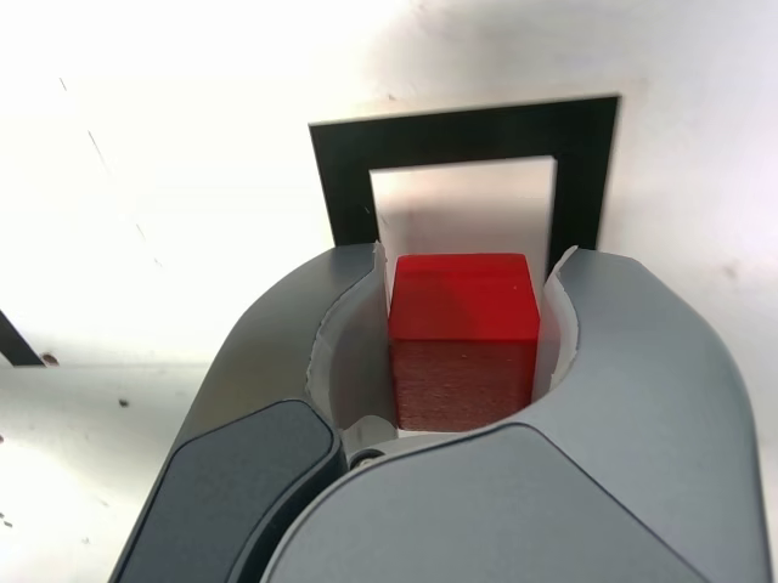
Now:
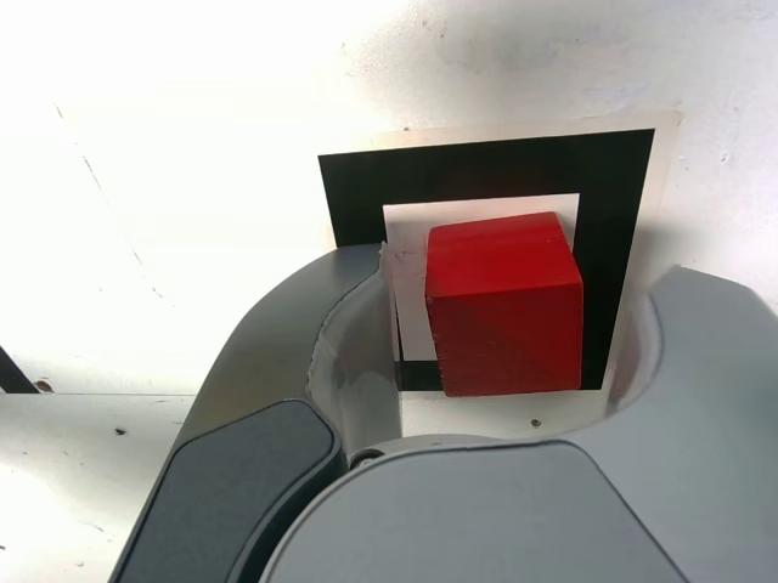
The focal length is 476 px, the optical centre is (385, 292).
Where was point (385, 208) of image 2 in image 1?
[372, 175]
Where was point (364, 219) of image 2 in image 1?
[354, 186]
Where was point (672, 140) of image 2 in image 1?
[639, 105]
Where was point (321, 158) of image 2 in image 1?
[312, 127]
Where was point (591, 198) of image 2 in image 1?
[565, 162]
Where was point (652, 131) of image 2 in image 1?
[620, 98]
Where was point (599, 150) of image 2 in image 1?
[572, 116]
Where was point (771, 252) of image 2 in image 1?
[734, 212]
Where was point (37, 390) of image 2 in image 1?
[42, 363]
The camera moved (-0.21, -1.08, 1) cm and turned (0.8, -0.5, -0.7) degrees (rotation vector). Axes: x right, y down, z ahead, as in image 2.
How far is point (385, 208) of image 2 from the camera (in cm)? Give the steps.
Same point in image 1: (372, 175)
Lens distortion: small
Without the rotation = (372, 175) rotated by (-0.8, 0.5, 0.7) degrees = (378, 182)
Shift in y = 182 − 208 = -26 px
Pixels from centre = 182 − 292 = -110 px
Depth = (focal length × move down − pixels from centre × move ahead) ÷ shift = (476 × (-1.08) − (-110) × 1) ÷ (-26) = (-514.08 − (-110)) ÷ (-26) = -404.08 ÷ (-26) = 15.5 cm
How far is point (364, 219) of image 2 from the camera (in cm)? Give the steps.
Same point in image 1: (354, 186)
Lens distortion: small
Without the rotation = (354, 186) rotated by (-0.8, 0.5, 0.7) degrees = (360, 193)
Shift in y = 193 − 219 = -26 px
Pixels from centre = 193 − 292 = -99 px
Depth = (focal length × move down − pixels from centre × move ahead) ÷ shift = (476 × (-1.08) − (-99) × 1) ÷ (-26) = (-514.08 − (-99)) ÷ (-26) = -415.08 ÷ (-26) = 16.0 cm
